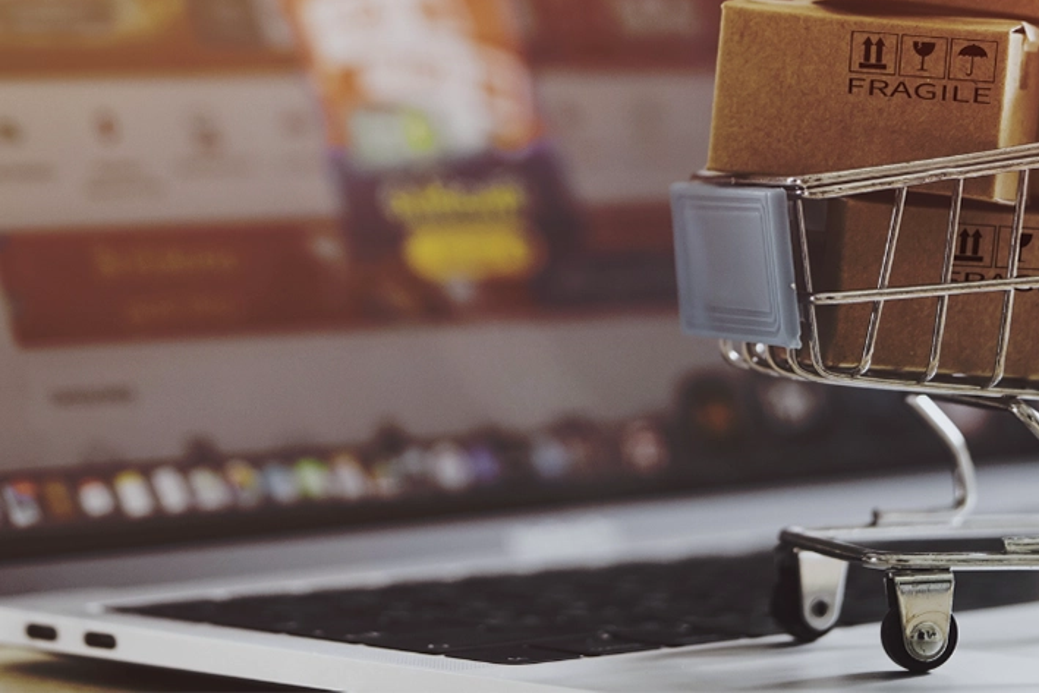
Depth to the stack of boxes at [947, 78], please. (in mm) Number only.
=> 453
Camera distance of the laptop keyboard at [519, 611]? (in mm) Number only.
=> 510
depth from camera for the surface at [98, 340]
(in mm) Number only.
=> 609
how much further is the surface at [340, 299] than the surface at [821, 273] from the cam
(in mm) Number only.
=> 191
How much distance separates the camera from the black caster wheel at [790, 597]? (in mm) Number only.
=> 478
How distant is the black caster wheel at [790, 597] from the laptop keyboard at [519, 611]? (in mm) Number only.
=> 61
How much distance separates the camera from the surface at [503, 488]? (in mm) Number only.
=> 633
